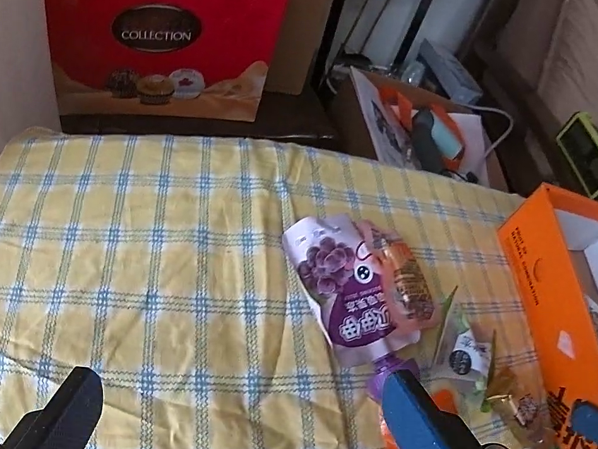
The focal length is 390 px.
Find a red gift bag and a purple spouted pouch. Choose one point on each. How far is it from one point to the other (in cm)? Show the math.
Red gift bag: pixel (141, 37), depth ≈ 43.5 cm
Purple spouted pouch: pixel (326, 251), depth ≈ 23.0 cm
Gap across the image ≈ 34.2 cm
Depth gap = 43.5 − 23.0 = 20.5 cm
Total distance = √(gap across the image² + depth gap²) = √(34.2² + 20.5²) = 39.9 cm
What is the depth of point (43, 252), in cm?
22.8
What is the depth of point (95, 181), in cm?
26.2
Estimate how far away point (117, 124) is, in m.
0.540
